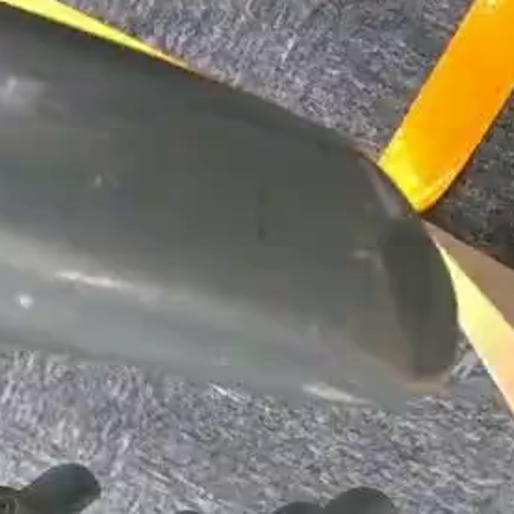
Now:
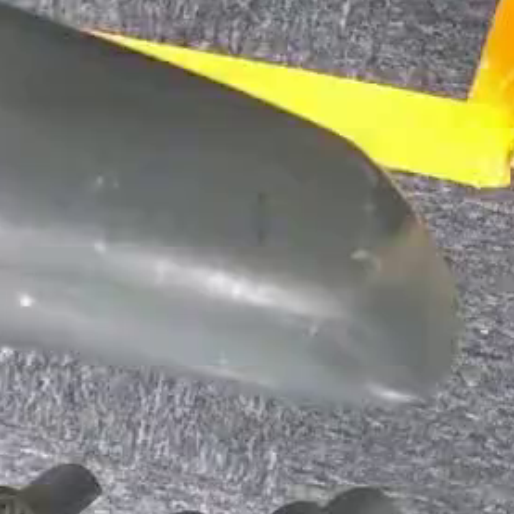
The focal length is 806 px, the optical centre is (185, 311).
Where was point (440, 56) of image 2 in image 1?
[365, 112]
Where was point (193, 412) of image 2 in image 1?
[61, 384]
